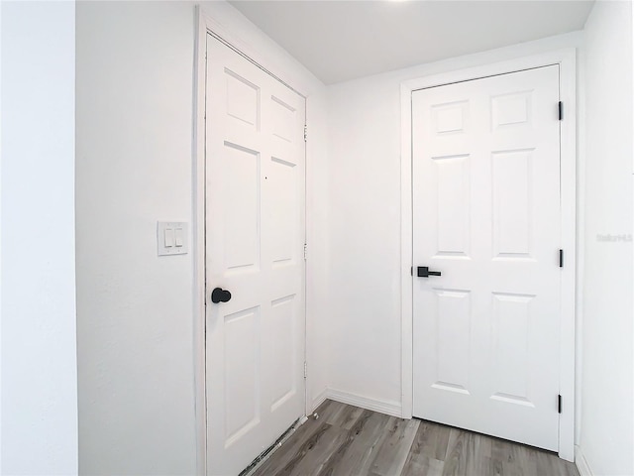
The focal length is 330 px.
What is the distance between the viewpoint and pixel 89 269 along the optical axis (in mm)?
1017

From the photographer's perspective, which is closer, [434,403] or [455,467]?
[455,467]

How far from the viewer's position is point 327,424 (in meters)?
2.11

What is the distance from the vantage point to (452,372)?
2064mm

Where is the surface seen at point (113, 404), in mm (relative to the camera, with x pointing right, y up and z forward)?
(-669, -546, 1094)

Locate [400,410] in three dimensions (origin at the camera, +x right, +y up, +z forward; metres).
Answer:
(0.55, -1.14, 2.20)

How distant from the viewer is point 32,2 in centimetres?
53

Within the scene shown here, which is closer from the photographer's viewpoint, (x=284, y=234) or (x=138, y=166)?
(x=138, y=166)

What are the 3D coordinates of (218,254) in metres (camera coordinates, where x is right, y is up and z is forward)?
(-0.44, -0.07, 1.49)

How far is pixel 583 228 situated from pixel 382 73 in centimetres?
151

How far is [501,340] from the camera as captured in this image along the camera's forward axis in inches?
76.4

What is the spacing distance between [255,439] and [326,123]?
205cm

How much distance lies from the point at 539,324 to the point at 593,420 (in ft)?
1.57

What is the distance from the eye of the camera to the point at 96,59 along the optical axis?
3.38 ft

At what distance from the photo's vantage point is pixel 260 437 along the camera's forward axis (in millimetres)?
1759

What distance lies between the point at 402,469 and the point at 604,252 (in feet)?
4.62

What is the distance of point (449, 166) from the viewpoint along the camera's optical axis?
81.1 inches

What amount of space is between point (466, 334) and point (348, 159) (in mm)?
1389

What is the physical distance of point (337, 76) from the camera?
7.55 ft

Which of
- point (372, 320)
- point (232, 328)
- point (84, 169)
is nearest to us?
point (84, 169)

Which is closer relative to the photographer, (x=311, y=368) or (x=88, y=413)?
(x=88, y=413)

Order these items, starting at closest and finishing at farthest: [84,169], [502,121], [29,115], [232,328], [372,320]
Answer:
1. [29,115]
2. [84,169]
3. [232,328]
4. [502,121]
5. [372,320]

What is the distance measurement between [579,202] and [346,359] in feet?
5.63
